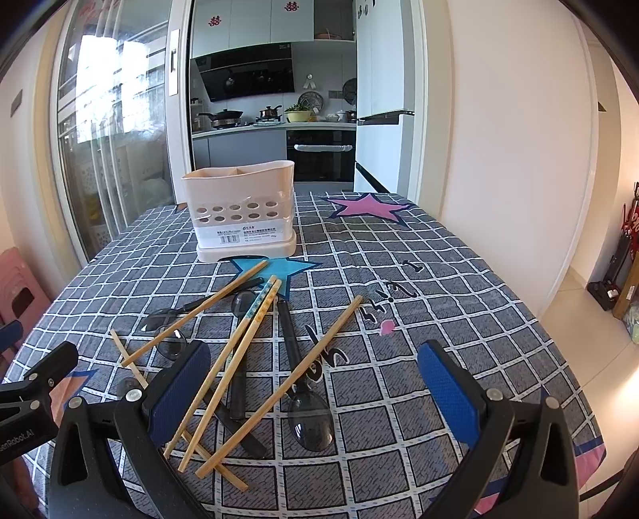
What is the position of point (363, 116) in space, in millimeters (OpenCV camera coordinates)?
(269, -830, 1095)

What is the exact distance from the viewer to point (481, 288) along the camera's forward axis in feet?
0.918

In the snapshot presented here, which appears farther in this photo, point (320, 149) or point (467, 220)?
point (320, 149)

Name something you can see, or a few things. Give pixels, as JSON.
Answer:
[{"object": "kitchen", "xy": [280, 120]}]

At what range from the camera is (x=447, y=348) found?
206mm

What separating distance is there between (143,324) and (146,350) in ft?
0.178

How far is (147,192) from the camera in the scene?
0.701 m

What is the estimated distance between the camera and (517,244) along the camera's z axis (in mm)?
327

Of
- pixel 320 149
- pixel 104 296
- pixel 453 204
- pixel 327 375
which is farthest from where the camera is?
pixel 320 149

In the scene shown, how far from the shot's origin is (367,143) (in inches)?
42.06

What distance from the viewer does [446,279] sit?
0.301 meters

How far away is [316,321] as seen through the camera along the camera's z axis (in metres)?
0.245

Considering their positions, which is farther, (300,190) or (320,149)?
(300,190)

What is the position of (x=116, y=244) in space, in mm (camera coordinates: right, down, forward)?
(-453, -65, 432)

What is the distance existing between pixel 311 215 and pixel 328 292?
0.254 meters

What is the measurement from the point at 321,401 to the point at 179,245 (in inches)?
14.43

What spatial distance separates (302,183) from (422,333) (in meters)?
1.942

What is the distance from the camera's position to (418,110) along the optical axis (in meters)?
0.458
